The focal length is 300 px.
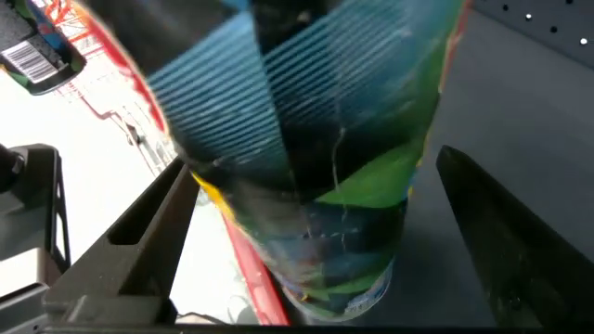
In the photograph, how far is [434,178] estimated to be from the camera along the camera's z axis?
209 mm

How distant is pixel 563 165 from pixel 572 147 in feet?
0.062

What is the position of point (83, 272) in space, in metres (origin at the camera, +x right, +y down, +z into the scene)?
(-0.049, 0.024, 0.069)

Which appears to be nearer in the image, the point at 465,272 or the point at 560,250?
the point at 560,250

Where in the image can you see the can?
(324, 186)

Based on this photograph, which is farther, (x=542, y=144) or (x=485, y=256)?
(x=542, y=144)

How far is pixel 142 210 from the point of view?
87 millimetres

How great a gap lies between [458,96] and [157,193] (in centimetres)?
24.4

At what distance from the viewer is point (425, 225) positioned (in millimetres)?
189

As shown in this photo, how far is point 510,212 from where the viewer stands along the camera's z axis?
3.36 inches

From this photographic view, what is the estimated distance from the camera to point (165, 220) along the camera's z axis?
0.284ft

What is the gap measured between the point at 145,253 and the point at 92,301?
15mm

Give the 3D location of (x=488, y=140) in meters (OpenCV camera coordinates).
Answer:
(0.138, -0.020, 0.221)

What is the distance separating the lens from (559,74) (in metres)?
0.250

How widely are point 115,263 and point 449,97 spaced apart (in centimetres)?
25.8

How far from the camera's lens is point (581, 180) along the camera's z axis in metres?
0.194

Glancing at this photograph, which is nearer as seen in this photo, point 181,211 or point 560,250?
point 560,250

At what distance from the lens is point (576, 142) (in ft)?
0.691
